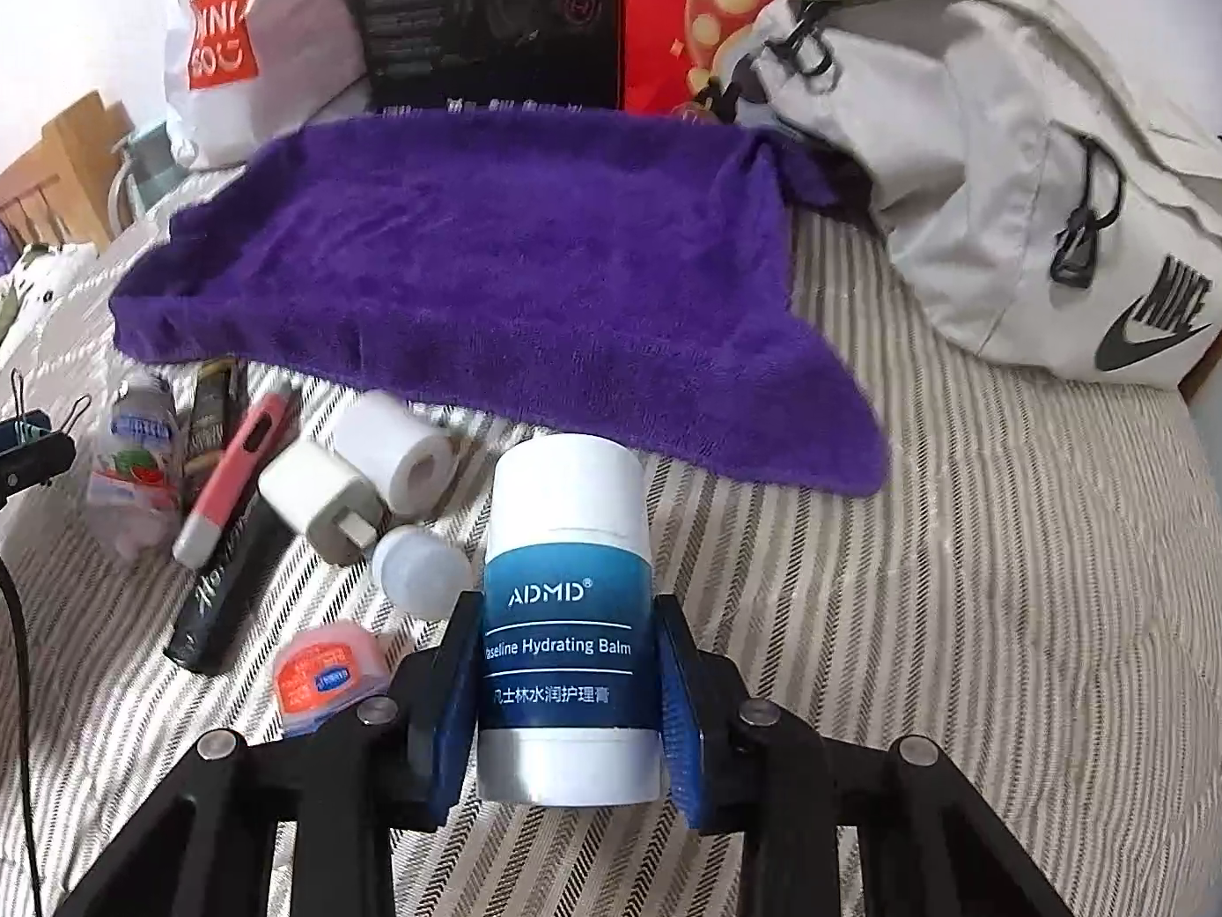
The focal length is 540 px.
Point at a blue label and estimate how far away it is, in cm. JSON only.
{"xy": [569, 644], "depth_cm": 8.7}
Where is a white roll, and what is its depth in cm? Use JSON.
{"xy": [398, 449], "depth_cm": 15.1}
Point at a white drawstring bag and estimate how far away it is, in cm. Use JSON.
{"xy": [276, 63], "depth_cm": 28.3}
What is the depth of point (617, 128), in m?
0.269
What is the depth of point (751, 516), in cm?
16.3
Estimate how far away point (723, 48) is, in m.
0.233
